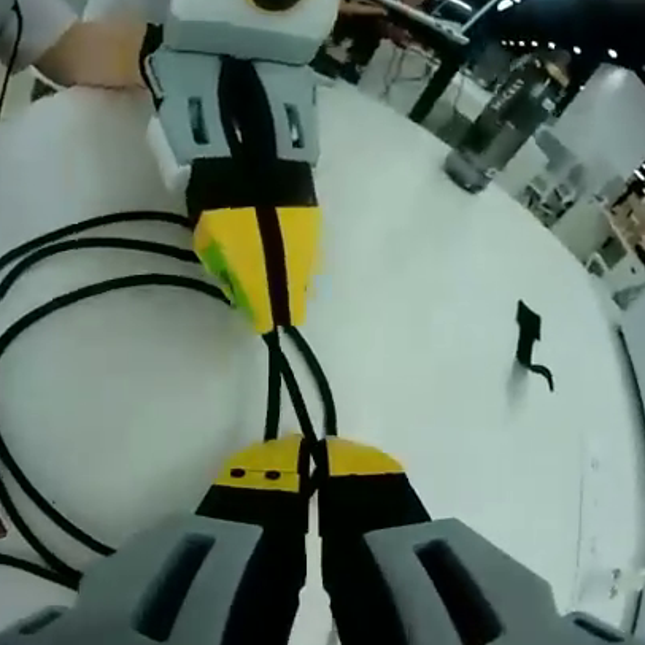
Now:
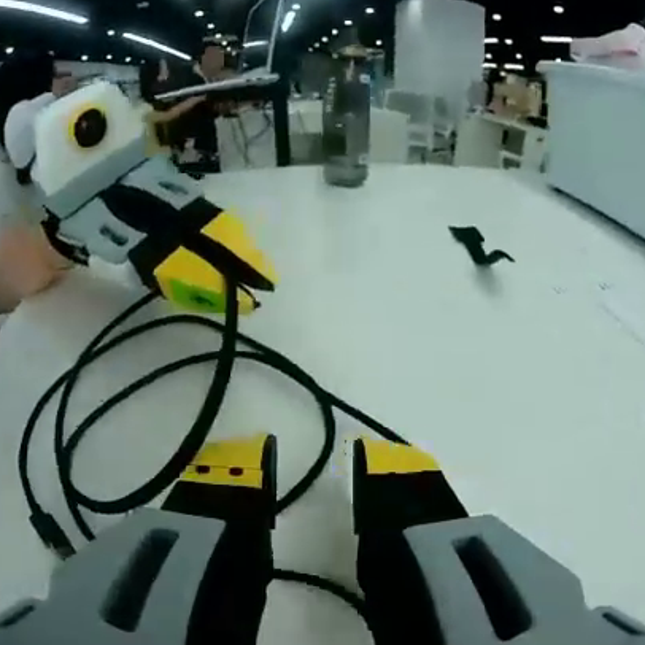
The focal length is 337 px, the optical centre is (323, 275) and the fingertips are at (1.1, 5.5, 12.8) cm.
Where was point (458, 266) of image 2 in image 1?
[502, 350]
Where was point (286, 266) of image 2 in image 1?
[351, 226]
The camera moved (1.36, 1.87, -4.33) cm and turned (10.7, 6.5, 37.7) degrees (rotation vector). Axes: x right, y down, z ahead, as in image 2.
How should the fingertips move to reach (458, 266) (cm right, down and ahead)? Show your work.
In image 1: (502, 350)
Lens distortion: too large to triangulate
Estimated depth ~ 29.9 cm
Right of the camera ~ 12.7 cm
Down from the camera ~ -0.9 cm
From the fingertips = (right, down, depth) - fingertips = (12.7, -0.9, 29.9) - (1.1, 5.5, 12.8) = (11.6, -6.4, 17.1) cm
Between the fingers? no
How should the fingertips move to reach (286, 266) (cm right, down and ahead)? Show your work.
In image 1: (351, 226)
Lens distortion: small
Without the rotation = (351, 226) rotated by (-10.7, -6.5, -37.7) degrees = (300, 290)
Disparity in y = 290 - 266 = 24 px
Pixels from centre = 290 - 275 = 15 px
Depth = (focal length * move down - pixels from centre * move ahead) / disparity = (337 * 1.87 - 15 * (-4.33)) / 24 = (630.19 - (-64.95)) / 24 = 695.14 / 24 = 29.0 cm
Right of the camera = (x - centre x) * depth / focal length = (286 - 323) * 29.0 / 337 = -3.2 cm
Down from the camera = (y - centre y) * depth / focal length = (266 - 275) * 29.0 / 337 = -0.8 cm
From the fingertips = (right, down, depth) - fingertips = (-3.2, -0.8, 29.0) - (1.1, 5.5, 12.8) = (-4.3, -6.3, 16.2) cm
Between the fingers? no
